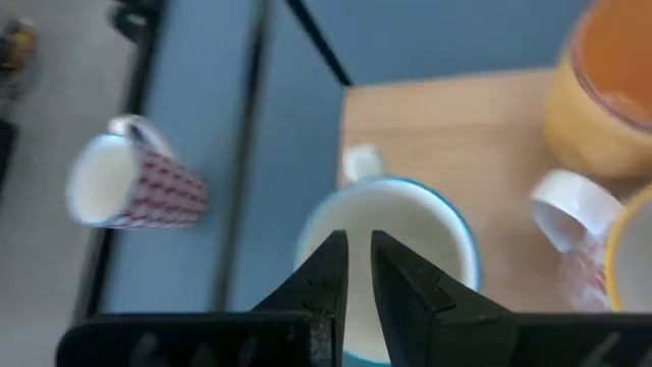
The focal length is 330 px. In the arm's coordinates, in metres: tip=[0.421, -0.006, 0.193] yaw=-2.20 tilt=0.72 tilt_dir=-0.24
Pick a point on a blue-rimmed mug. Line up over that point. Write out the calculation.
Blue-rimmed mug: at (385, 203)
Going straight down, the gripper lands at: (413, 273)
Offset right in the picture: about 0.004 m
Offset up in the picture: about 0.023 m
Picture right, in the arm's axes = (cos(yaw), sin(yaw)) = (cos(-2.20), sin(-2.20)) = (-0.589, -0.808)
Picture up, in the arm's axes = (-sin(yaw), cos(yaw)) = (0.808, -0.589)
Move = offset right * picture right + offset up * picture up = 0.004 * (-0.589, -0.808) + 0.023 * (0.808, -0.589) = (0.016, -0.017) m
New position = tip + move = (0.421, -0.006) + (0.016, -0.017) = (0.437, -0.023) m
Length of the move = sqrt(0.016^2 + (-0.017)^2) = 0.023 m
Lined up before the move (within 0.02 m)? 0.023 >= 0.02, so no
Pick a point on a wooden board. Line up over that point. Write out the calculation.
Wooden board: at (453, 127)
Going straight down, the gripper lands at: (413, 273)
Offset right in the picture: about 0.044 m
Offset up in the picture: about 0.105 m
Picture right, in the arm's axes = (cos(yaw), sin(yaw)) = (cos(-2.20), sin(-2.20)) = (-0.589, -0.808)
Picture up, in the arm's axes = (-sin(yaw), cos(yaw)) = (0.808, -0.589)
Move = offset right * picture right + offset up * picture up = 0.044 * (-0.589, -0.808) + 0.105 * (0.808, -0.589) = (0.059, -0.097) m
New position = tip + move = (0.421, -0.006) + (0.059, -0.097) = (0.480, -0.103) m
Length of the move = sqrt(0.059^2 + (-0.097)^2) = 0.114 m
Lined up before the move (within 0.02 m)? 0.114 >= 0.02, so no
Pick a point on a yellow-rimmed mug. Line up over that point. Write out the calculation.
Yellow-rimmed mug: at (596, 228)
Going straight down, the gripper lands at: (413, 273)
Offset right in the picture: about 0.086 m
Offset up in the picture: about 0.008 m
Picture right, in the arm's axes = (cos(yaw), sin(yaw)) = (cos(-2.20), sin(-2.20)) = (-0.589, -0.808)
Picture up, in the arm's axes = (-sin(yaw), cos(yaw)) = (0.808, -0.589)
Move = offset right * picture right + offset up * picture up = 0.086 * (-0.589, -0.808) + 0.008 * (0.808, -0.589) = (-0.044, -0.074) m
New position = tip + move = (0.421, -0.006) + (-0.044, -0.074) = (0.377, -0.080) m
Length of the move = sqrt((-0.044)^2 + (-0.074)^2) = 0.086 m
Lined up before the move (within 0.02 m)? 0.086 >= 0.02, so no
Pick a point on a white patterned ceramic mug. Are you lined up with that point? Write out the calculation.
White patterned ceramic mug: at (132, 190)
Going straight down, the gripper lands at: (413, 273)
Offset right in the picture: about -0.216 m
Offset up in the picture: about 0.067 m
Picture right, in the arm's axes = (cos(yaw), sin(yaw)) = (cos(-2.20), sin(-2.20)) = (-0.589, -0.808)
Picture up, in the arm's axes = (-sin(yaw), cos(yaw)) = (0.808, -0.589)
Move = offset right * picture right + offset up * picture up = -0.216 * (-0.589, -0.808) + 0.067 * (0.808, -0.589) = (0.181, 0.135) m
New position = tip + move = (0.421, -0.006) + (0.181, 0.135) = (0.602, 0.129) m
Length of the move = sqrt(0.181^2 + 0.135^2) = 0.226 m
Lined up (within 0.02 m)? 0.226 >= 0.02, so no
